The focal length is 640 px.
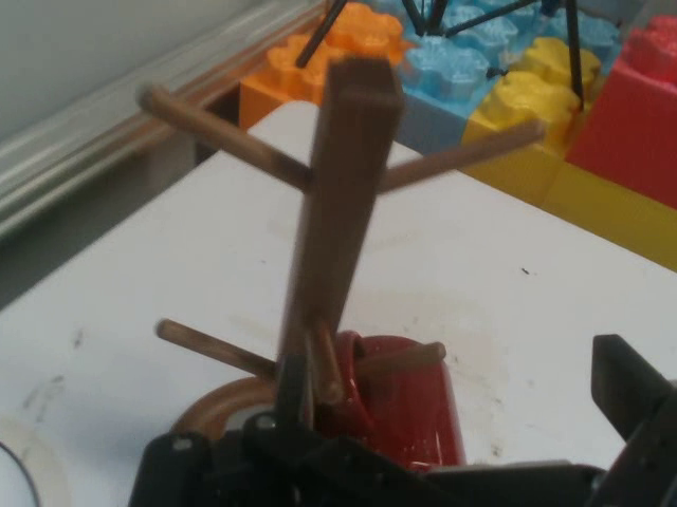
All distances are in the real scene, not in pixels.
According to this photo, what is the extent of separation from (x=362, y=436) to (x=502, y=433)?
198 mm

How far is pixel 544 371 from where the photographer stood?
0.527 metres

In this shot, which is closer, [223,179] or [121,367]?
[121,367]

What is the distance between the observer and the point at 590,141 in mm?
876

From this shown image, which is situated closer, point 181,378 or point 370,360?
point 370,360

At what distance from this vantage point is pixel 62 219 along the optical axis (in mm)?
835

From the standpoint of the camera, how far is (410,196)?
25.72 inches

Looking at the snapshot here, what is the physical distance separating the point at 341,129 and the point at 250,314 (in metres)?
0.337

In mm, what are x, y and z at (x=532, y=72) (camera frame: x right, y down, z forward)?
(306, -287, 1021)

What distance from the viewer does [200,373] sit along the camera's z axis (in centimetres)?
47.3

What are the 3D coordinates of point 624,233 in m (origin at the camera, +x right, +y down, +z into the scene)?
(0.411, -0.027, 0.929)

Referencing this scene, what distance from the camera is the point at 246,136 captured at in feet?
0.678

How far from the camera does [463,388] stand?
502 mm

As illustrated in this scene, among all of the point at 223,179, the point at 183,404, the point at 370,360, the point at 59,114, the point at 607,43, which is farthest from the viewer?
the point at 607,43

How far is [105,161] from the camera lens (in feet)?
2.379

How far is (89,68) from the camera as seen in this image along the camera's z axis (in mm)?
757

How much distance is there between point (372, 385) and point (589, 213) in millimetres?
701

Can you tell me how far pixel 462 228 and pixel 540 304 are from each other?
107mm

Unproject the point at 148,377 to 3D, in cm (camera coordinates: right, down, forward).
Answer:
(-13.7, 9.0, 46.3)

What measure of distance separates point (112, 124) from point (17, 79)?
4.03 inches

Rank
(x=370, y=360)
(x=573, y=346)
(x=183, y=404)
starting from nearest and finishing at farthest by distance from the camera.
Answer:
(x=370, y=360)
(x=183, y=404)
(x=573, y=346)

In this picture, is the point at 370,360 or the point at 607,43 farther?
the point at 607,43

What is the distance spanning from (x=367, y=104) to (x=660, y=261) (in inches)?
34.00
